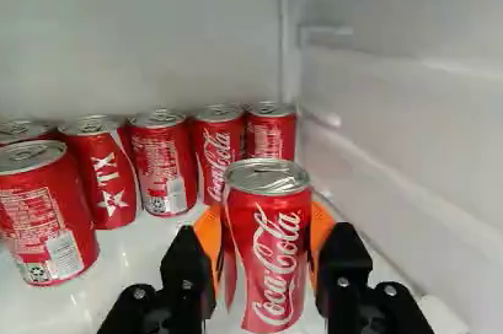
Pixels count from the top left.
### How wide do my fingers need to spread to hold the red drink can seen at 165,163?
About 5.3 centimeters, judging by the image.

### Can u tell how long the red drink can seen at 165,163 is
My estimate is 10.6 centimeters.

